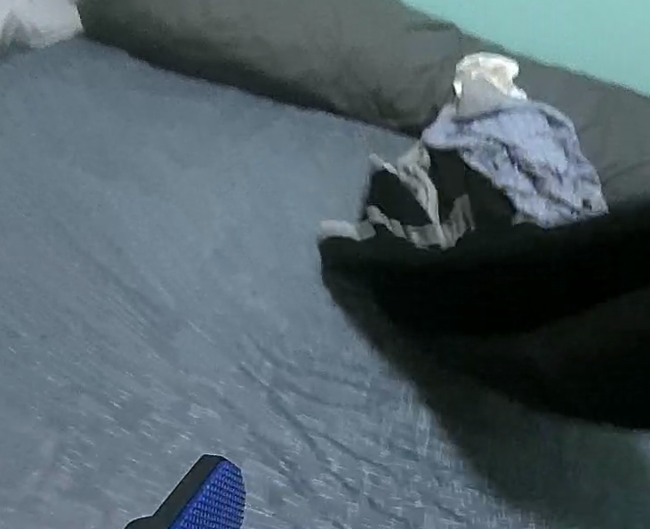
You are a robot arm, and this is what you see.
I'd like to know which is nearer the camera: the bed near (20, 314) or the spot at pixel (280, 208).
bed near (20, 314)
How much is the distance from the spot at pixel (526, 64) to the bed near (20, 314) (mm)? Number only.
948
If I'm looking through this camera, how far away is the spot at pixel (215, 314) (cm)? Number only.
49
